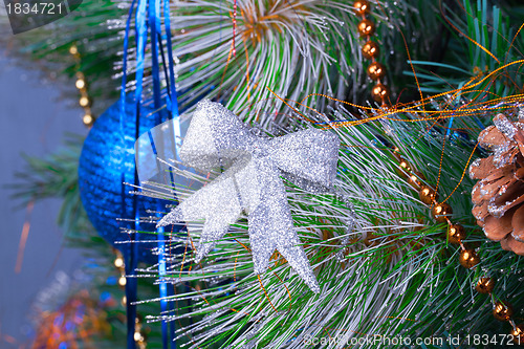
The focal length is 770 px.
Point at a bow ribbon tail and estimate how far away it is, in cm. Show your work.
Pixel: (277, 226)
Edge pixels: (259, 167), (313, 291)
Size in pixels = √((313 - 259)² + (291 - 167)²) = 135 px
Real size ≈ 6.2 cm
Distance from the camera = focal length × real size / size in pixels = 770 × 6.2 / 135 = 35.4 cm
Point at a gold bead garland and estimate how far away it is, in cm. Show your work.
Pixel: (458, 240)
Edge pixels: (395, 148), (523, 343)
Size in pixels = √((523 - 395)² + (343 - 148)²) = 233 px
Real size ≈ 11.0 cm
Distance from the camera = focal length × real size / size in pixels = 770 × 11.0 / 233 = 36.4 cm
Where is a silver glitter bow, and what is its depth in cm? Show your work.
Pixel: (253, 182)
Edge pixels: (192, 122), (318, 285)
Size in pixels = √((318 - 192)² + (285 - 122)²) = 206 px
Real size ≈ 9.5 cm
Distance from the camera = focal length × real size / size in pixels = 770 × 9.5 / 206 = 35.5 cm
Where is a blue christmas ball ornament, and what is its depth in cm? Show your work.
Pixel: (112, 176)
Edge pixels: (112, 105), (125, 254)
Size in pixels = √((125 - 112)² + (254 - 105)²) = 150 px
Real size ≈ 8.5 cm
Distance from the camera = focal length × real size / size in pixels = 770 × 8.5 / 150 = 43.6 cm
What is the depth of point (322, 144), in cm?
35.4
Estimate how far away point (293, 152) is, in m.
0.354
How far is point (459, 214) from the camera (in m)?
0.381
